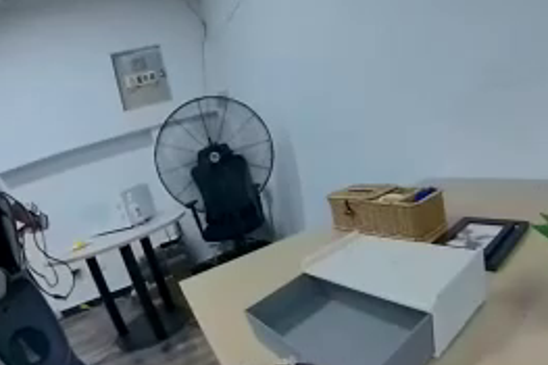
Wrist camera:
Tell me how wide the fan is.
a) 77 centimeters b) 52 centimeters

a

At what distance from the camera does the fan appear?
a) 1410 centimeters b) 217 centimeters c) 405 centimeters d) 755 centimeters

b

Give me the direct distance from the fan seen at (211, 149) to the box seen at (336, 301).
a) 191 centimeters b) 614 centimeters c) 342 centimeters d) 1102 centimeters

a

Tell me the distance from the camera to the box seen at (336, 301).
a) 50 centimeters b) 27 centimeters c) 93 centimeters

a

